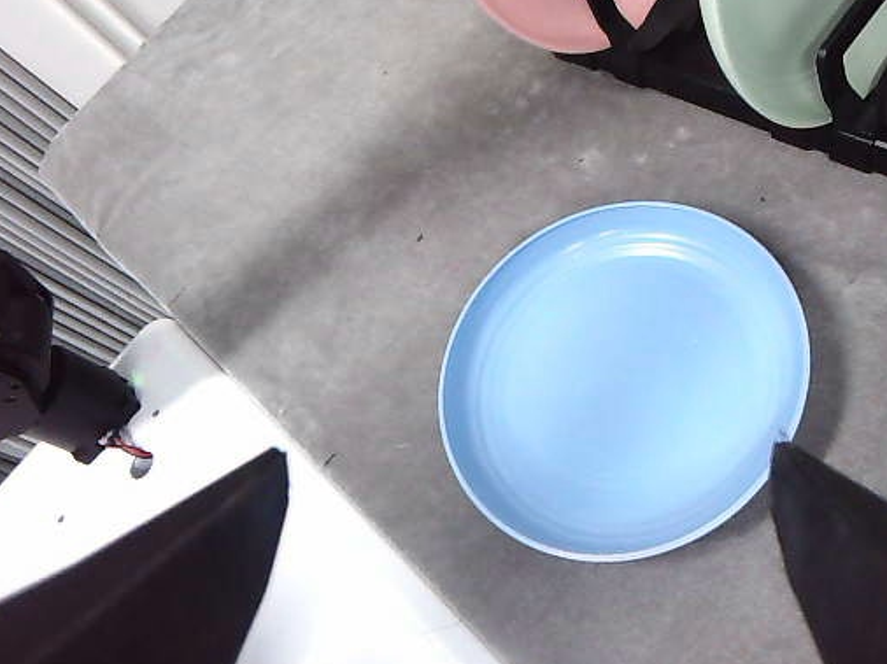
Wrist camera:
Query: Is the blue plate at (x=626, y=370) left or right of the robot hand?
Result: right
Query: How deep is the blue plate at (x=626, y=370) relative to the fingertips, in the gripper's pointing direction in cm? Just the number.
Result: 27.6
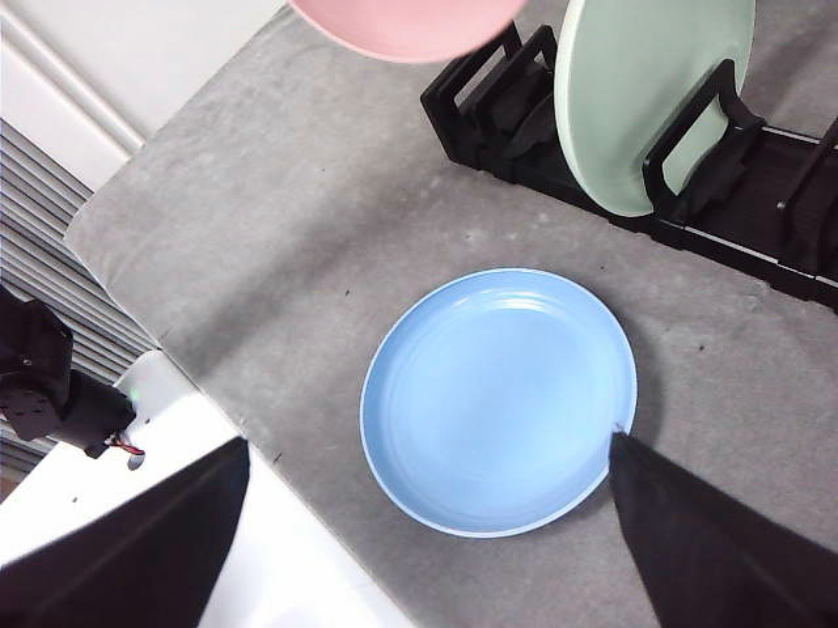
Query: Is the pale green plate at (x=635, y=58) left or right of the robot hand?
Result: right
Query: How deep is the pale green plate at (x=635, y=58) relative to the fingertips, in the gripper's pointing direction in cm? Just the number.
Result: 32.2
